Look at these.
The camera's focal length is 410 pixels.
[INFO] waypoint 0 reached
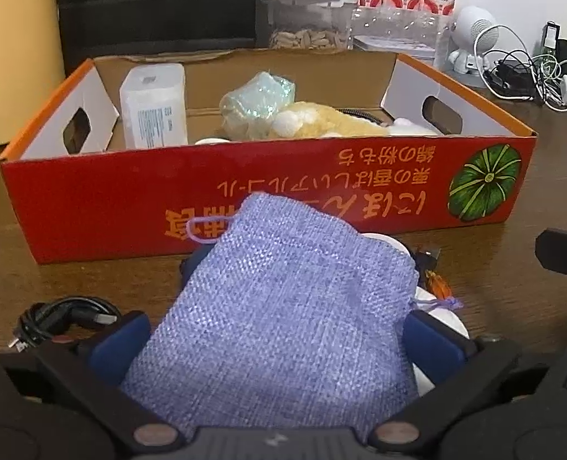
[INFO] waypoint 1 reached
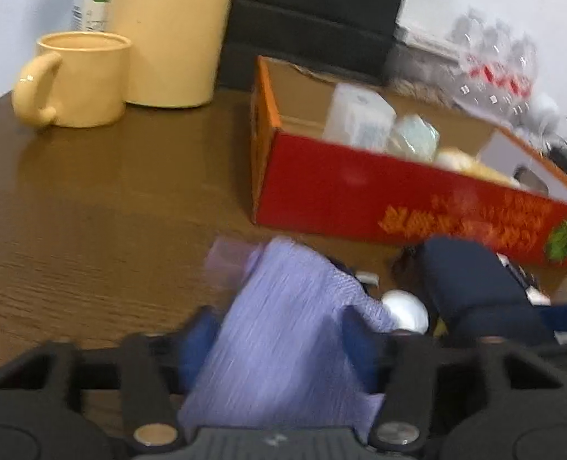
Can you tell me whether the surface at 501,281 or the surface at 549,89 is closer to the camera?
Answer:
The surface at 501,281.
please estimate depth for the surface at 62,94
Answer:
12.7 inches.
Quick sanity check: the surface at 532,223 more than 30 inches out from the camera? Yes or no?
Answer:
No.
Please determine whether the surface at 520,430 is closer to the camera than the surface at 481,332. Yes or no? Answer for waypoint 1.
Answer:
Yes.
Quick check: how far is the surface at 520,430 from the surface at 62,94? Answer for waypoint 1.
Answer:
15.4 inches.
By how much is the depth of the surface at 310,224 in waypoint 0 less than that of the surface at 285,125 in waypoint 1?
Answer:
11.0 inches.
